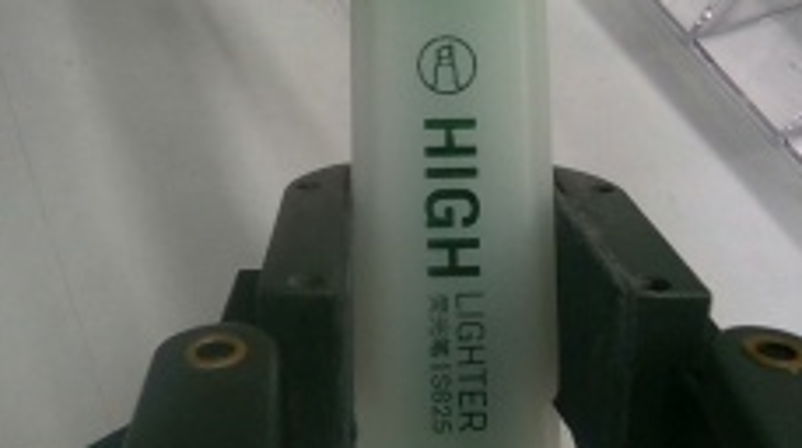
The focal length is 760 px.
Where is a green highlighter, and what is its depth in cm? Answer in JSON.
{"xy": [450, 127], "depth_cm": 7.7}
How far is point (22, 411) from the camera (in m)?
0.144
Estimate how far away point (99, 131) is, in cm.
18.2
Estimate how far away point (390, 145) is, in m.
0.078
